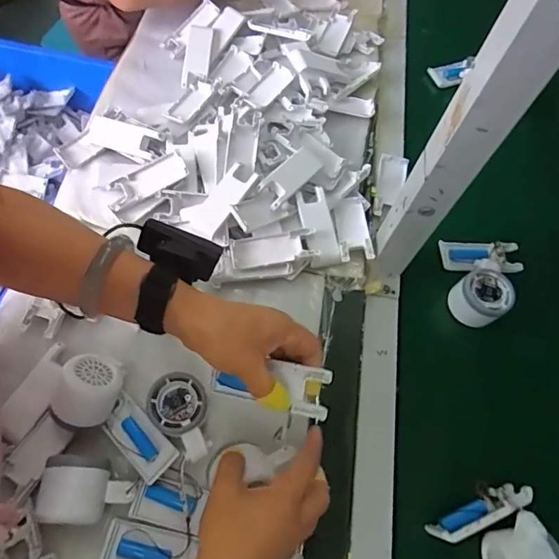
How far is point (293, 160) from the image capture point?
596 millimetres

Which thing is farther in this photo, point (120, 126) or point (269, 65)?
point (269, 65)

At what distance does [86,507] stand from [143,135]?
421 mm

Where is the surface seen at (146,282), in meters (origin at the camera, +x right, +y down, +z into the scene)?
(-0.102, 0.001, 0.355)

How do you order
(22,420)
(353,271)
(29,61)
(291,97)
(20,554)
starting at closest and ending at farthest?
(20,554) → (22,420) → (353,271) → (291,97) → (29,61)

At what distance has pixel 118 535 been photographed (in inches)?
17.33

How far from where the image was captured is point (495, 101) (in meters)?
0.34

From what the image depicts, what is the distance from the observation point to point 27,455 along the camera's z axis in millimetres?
450

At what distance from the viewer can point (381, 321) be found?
1.870 ft

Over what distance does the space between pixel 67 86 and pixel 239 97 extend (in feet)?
1.28

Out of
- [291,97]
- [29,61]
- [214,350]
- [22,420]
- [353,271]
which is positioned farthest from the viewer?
[29,61]

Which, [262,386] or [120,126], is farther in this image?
[120,126]

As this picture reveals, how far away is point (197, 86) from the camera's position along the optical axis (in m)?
0.65

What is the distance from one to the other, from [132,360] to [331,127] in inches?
15.88

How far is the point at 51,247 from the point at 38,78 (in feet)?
2.02

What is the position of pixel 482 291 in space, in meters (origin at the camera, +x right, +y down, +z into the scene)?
(0.235, 0.012, 0.555)

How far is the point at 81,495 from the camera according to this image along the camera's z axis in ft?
1.42

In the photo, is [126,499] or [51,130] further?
[51,130]

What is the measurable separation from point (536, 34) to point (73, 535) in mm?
542

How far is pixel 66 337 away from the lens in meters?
0.51

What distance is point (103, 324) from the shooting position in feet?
1.70

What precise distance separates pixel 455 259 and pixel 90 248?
455 millimetres

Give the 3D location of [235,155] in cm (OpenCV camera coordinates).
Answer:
(-5.7, -16.2, 59.0)
